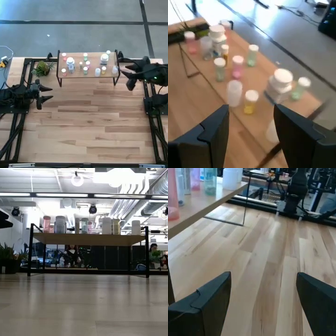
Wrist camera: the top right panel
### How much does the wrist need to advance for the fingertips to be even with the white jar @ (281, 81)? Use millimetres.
186 millimetres.

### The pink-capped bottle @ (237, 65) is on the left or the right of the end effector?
Left, as far as I can tell.

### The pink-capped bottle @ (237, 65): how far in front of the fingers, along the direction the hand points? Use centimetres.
About 26.6 centimetres, forward only.

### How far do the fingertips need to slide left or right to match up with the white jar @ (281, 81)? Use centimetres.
I'd say 7.2 centimetres right.

